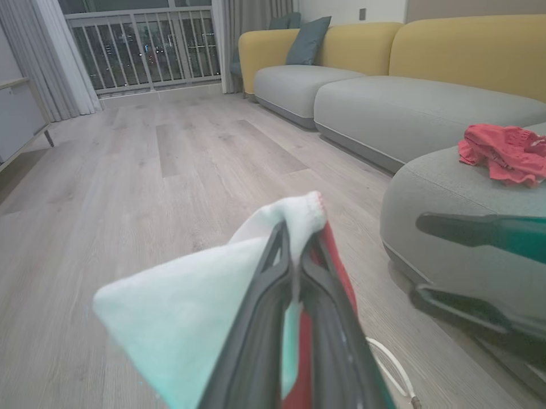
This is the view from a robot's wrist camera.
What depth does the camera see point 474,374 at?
Estimated at 1.8 feet.

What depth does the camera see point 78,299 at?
Estimated at 3.0 feet.

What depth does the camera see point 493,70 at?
Estimated at 4.0 feet.

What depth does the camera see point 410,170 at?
Estimated at 2.1 feet.

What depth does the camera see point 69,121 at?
Estimated at 10.6 feet.

